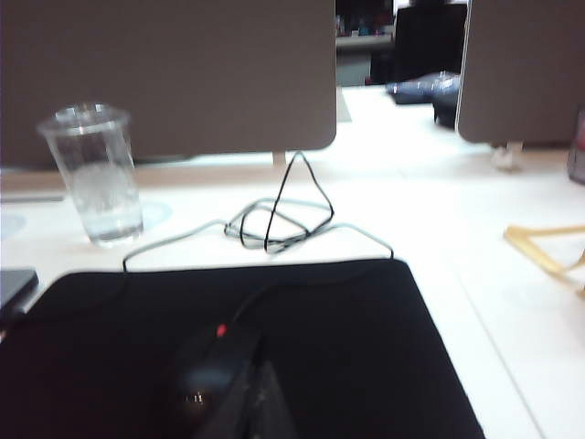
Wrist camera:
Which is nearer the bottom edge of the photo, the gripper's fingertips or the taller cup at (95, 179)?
the gripper's fingertips
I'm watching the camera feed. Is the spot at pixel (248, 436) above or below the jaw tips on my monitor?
below
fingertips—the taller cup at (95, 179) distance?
42 centimetres
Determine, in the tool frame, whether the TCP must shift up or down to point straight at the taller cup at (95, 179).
down
